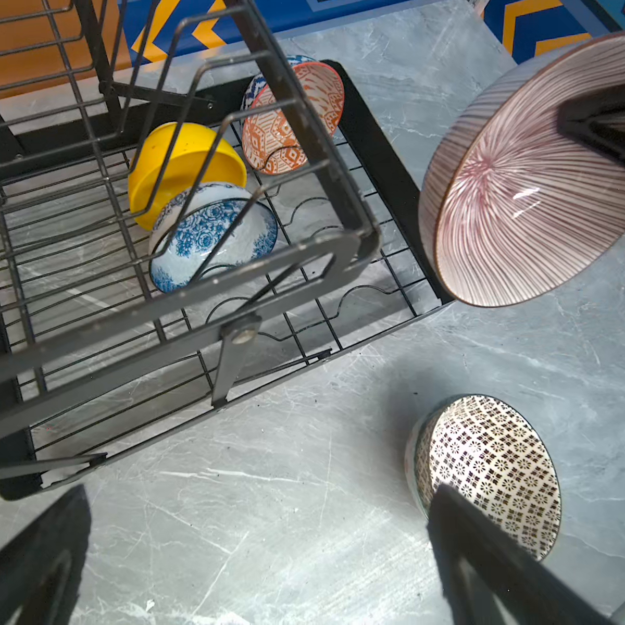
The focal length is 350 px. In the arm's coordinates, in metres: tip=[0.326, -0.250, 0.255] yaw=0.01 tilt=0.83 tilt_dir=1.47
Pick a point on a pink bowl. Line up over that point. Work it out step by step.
Pink bowl: at (533, 178)
Spot straight below the gripper: (227, 466)
Error right in the picture ≈ 0.166 m
Error up in the picture ≈ 0.149 m
Picture right, in the arm's axes = (cos(yaw), sin(yaw)) = (cos(0.01), sin(0.01)) = (1.000, 0.010)
Picture up, in the arm's axes = (-sin(yaw), cos(yaw)) = (-0.010, 1.000)
Move = error right × picture right + error up × picture up = 0.166 × (1.000, 0.010) + 0.149 × (-0.010, 1.000) = (0.165, 0.151) m
New position = tip + move = (0.326, -0.250) + (0.165, 0.151) = (0.491, -0.099) m
Distance to move = √(0.165² + 0.151²) = 0.224 m
Lined up already (within 0.02 m)? 0.224 ≥ 0.02, so no
